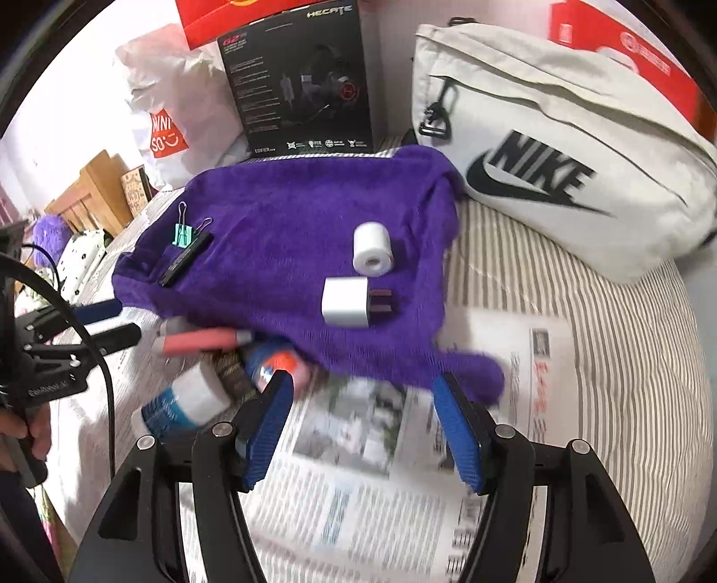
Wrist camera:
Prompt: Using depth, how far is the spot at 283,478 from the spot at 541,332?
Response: 7.7 inches

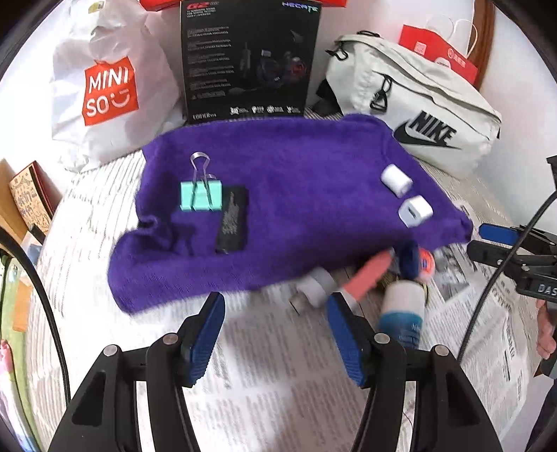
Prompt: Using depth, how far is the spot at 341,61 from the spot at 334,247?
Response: 14.4 inches

